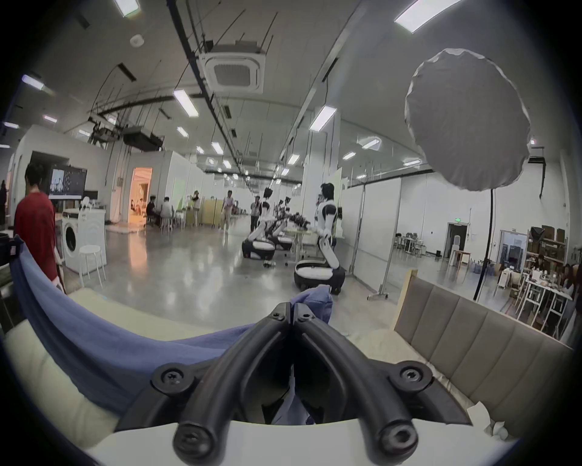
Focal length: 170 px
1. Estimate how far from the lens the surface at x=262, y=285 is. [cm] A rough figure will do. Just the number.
246
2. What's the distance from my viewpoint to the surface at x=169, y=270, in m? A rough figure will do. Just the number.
2.32
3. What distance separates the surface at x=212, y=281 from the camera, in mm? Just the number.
2290
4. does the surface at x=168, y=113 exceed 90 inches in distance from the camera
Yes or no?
yes
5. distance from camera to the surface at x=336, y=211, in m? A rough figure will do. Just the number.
2.21
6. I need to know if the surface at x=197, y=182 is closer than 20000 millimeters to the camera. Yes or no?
yes
